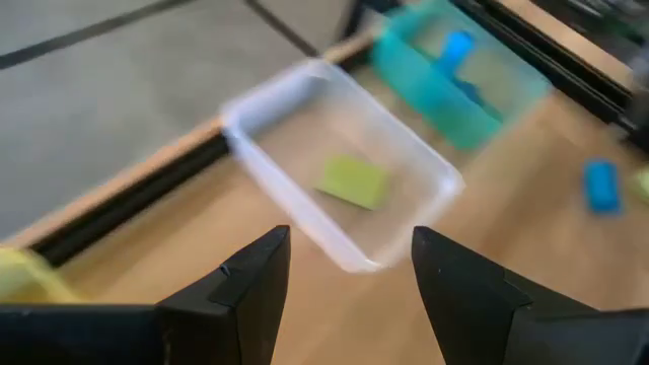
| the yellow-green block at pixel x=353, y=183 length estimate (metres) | 0.063 |
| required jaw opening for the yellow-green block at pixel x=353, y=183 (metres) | 0.044 |
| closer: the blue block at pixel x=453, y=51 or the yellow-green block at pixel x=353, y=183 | yellow-green block |
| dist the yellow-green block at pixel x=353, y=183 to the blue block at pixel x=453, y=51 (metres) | 0.225 |
